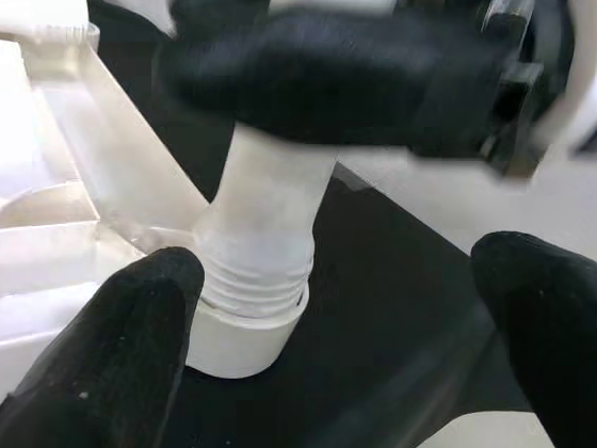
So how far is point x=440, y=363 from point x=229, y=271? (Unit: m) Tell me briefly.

Best guess: 0.173 metres.

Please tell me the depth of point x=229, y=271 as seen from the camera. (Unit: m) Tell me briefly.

Around 0.189 metres.

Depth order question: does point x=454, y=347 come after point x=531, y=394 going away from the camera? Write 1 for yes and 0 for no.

1

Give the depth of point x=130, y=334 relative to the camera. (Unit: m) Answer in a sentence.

I'd estimate 0.067 metres.

